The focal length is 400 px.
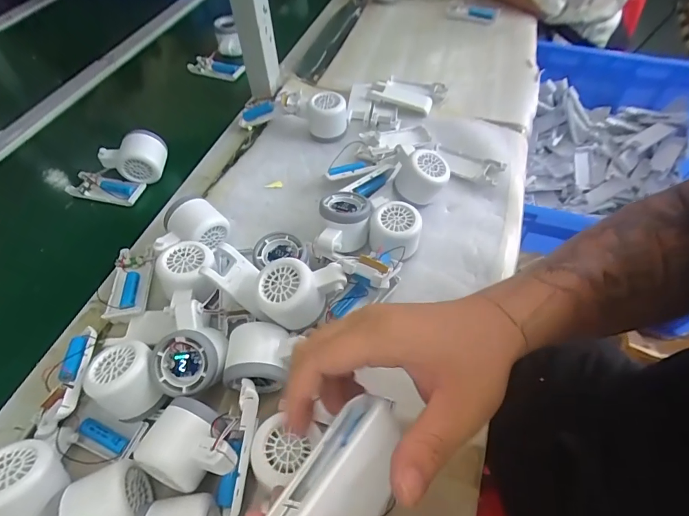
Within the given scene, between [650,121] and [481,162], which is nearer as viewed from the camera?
[481,162]

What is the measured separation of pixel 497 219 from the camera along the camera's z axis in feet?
1.65

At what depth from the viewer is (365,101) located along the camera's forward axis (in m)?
0.64

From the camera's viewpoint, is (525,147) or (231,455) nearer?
(231,455)

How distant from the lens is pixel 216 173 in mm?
579

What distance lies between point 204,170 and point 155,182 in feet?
0.23

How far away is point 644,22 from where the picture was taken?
1.94 m

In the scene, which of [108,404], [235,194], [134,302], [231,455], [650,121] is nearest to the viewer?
[231,455]

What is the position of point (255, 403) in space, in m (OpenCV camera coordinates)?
(-0.070, 0.116, 0.313)

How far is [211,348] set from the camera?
0.35 meters

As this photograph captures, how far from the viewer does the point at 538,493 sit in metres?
0.37

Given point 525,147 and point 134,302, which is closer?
point 134,302

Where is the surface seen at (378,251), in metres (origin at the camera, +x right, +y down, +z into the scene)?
(0.039, -0.007, 0.450)

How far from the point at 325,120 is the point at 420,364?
45.5 centimetres

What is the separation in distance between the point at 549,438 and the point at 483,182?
31.7 centimetres

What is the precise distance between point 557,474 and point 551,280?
8.65 inches

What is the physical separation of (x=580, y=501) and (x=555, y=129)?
2.570ft

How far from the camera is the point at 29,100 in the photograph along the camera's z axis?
0.94m

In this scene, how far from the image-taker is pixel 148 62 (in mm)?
1032

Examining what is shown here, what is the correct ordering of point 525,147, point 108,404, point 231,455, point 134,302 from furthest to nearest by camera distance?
point 525,147 → point 134,302 → point 108,404 → point 231,455

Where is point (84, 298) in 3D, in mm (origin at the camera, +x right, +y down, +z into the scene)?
(-338, 53, 513)

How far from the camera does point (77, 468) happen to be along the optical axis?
34.1 cm

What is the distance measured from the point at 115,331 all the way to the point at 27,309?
0.511ft
